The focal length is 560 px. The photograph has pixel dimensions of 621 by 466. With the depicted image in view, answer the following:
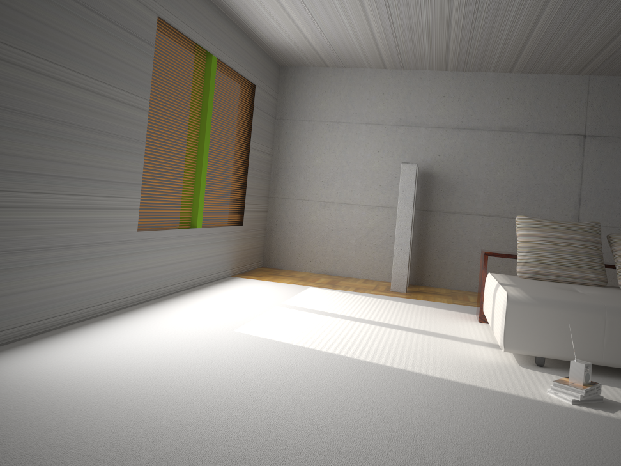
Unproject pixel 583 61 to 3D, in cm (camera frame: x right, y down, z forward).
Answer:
(346, -217, 706)

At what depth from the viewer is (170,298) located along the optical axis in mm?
5571

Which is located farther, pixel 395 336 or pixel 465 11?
pixel 465 11

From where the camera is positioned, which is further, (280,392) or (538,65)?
(538,65)

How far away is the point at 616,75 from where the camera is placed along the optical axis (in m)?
7.56

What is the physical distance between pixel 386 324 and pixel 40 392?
319 cm

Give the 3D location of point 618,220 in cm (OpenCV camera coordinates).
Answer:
(416, -18, 769)

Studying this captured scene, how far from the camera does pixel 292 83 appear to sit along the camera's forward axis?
28.3 feet

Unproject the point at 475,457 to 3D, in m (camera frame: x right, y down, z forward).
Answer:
(0.73, 0.99, 2.59)

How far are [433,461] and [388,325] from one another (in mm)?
2751

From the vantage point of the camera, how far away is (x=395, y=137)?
8293mm

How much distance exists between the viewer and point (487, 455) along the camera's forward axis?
103 inches

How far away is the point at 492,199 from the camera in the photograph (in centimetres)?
803

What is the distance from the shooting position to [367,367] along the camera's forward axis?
12.6 feet

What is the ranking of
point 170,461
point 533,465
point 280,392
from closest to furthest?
point 170,461 < point 533,465 < point 280,392

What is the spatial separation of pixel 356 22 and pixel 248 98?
1.99 metres

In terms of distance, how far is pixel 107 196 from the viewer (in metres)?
4.46

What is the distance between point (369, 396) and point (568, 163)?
587 centimetres

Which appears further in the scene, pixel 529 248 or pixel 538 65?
pixel 538 65

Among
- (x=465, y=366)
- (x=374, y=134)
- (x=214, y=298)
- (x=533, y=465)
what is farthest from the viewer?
(x=374, y=134)

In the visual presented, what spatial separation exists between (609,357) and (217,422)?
2.90 meters

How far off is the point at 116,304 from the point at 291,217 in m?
4.19

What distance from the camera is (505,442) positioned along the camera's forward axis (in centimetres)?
279
